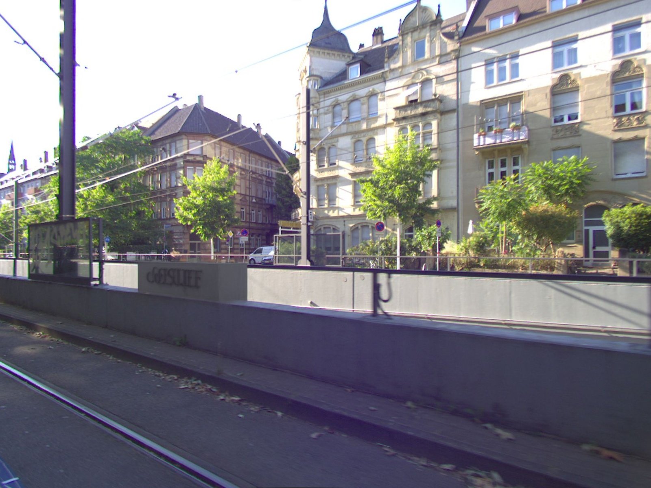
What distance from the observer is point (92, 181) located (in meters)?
45.4

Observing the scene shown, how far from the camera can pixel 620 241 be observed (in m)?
21.8

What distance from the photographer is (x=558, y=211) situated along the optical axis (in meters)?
22.6

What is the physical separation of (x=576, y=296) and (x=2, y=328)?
12.2 metres

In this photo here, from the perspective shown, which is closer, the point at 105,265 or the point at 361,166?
the point at 105,265

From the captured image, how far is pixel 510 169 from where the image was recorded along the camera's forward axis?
28.3 metres

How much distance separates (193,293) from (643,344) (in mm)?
15240

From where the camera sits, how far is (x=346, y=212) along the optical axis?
3556 cm

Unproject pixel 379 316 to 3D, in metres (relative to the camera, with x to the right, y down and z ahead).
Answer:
(1.61, 2.14, 12.41)

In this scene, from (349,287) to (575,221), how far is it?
606 inches

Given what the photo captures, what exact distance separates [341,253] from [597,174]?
20.4m

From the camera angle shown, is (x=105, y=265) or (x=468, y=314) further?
(x=468, y=314)

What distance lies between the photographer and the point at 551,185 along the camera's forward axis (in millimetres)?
25720

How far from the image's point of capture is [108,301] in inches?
251

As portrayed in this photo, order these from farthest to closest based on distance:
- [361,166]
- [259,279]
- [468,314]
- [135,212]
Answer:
[135,212] > [361,166] > [259,279] > [468,314]

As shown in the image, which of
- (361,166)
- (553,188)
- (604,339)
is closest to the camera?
(604,339)

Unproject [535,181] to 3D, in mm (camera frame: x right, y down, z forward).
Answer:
(13056, -3770, 26292)

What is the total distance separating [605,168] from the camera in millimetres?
25343

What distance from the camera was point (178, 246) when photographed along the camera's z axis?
4961 centimetres

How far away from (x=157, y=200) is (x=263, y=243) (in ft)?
56.3

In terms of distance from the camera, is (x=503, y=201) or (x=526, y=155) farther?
(x=526, y=155)

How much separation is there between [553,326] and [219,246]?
154 ft

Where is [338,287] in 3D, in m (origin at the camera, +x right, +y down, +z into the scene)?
(0.39, 1.39, 13.37)
